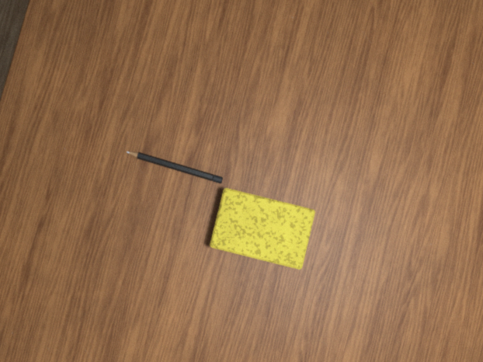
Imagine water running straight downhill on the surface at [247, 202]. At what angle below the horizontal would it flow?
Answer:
0°
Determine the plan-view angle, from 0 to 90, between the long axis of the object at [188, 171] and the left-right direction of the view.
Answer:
17°
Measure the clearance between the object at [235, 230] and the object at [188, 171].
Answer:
8mm
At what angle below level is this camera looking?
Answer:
85°
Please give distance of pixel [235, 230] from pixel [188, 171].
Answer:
86mm
